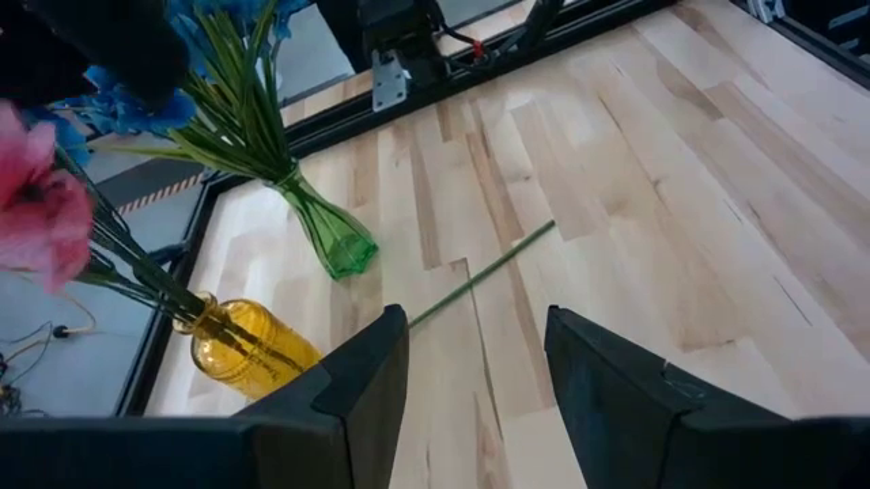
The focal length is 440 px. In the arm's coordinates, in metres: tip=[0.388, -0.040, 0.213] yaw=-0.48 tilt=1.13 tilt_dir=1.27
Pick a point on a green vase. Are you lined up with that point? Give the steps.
Green vase: at (340, 237)
Going straight down, the gripper lands: below the image
Offset right in the image: about -0.178 m
Offset up in the image: about 0.247 m
Image right, in the arm's axes = (cos(yaw), sin(yaw)) = (cos(-0.48), sin(-0.48)) = (0.887, -0.462)
Image up, in the arm's axes = (-sin(yaw), cos(yaw)) = (0.462, 0.887)
Move = offset right * image right + offset up * image up = -0.178 * (0.887, -0.462) + 0.247 * (0.462, 0.887) = (-0.044, 0.301) m
Target = tip + move = (0.388, -0.040) + (-0.044, 0.301) = (0.344, 0.261) m
Distance to move = sqrt((-0.044)^2 + 0.301^2) = 0.304 m
Lined up (within 0.02 m)? 0.304 >= 0.02, so no
